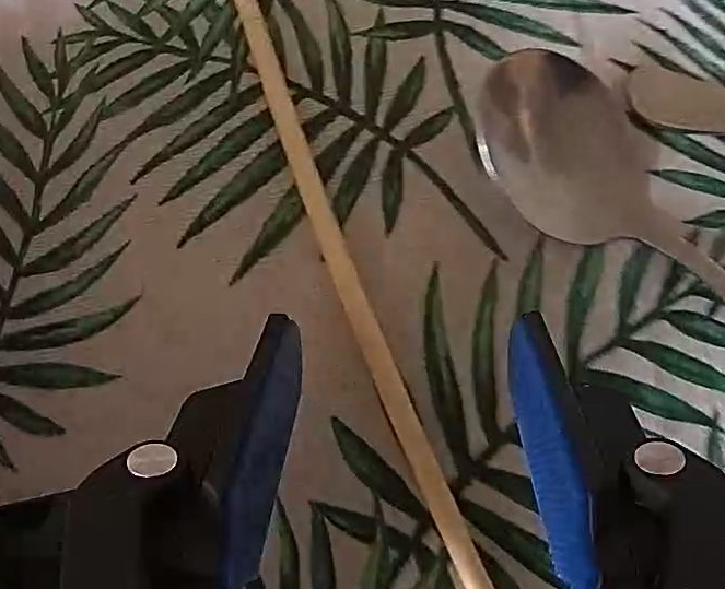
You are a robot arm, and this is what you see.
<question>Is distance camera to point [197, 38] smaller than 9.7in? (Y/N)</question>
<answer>Y</answer>
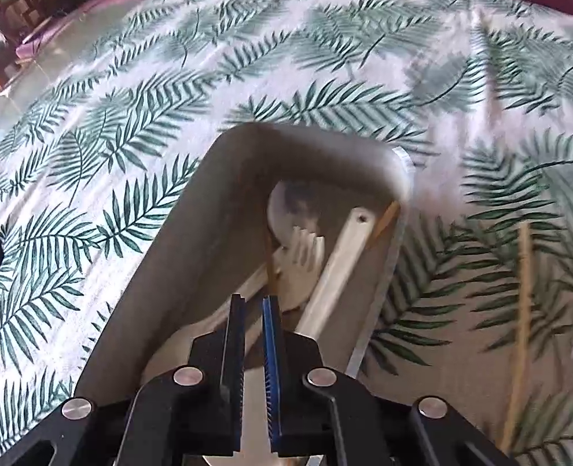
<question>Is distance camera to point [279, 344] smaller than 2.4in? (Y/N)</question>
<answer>N</answer>
